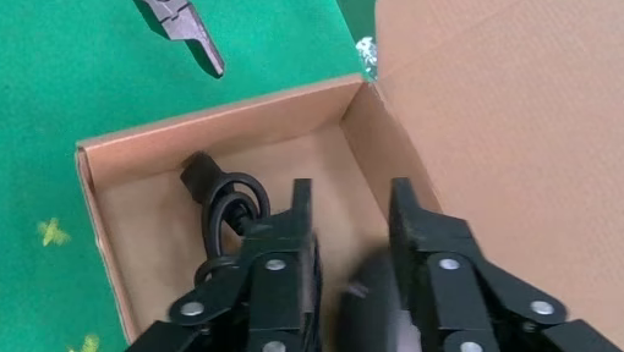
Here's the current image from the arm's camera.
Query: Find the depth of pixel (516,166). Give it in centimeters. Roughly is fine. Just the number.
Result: 30
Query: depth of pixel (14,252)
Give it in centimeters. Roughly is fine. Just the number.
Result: 29
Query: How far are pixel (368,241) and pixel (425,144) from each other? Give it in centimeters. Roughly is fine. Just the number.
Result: 7
